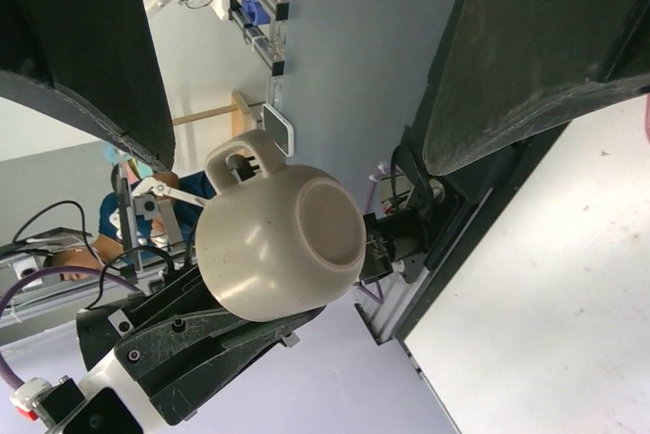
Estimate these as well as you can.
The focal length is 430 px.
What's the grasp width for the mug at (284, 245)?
7.1 centimetres
